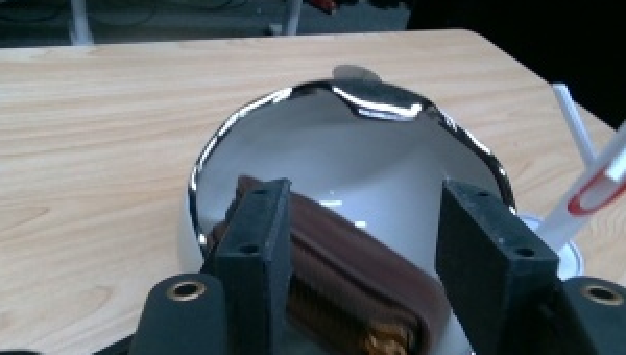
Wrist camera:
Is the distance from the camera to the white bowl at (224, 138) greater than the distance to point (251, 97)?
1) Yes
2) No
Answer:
2
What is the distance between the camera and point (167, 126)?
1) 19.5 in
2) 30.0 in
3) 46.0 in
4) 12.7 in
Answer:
4
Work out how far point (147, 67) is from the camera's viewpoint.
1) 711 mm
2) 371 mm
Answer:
2
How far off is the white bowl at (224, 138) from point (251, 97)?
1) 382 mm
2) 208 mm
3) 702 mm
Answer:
2
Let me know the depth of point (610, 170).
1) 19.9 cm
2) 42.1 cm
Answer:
1
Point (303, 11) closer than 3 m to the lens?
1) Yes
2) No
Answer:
1
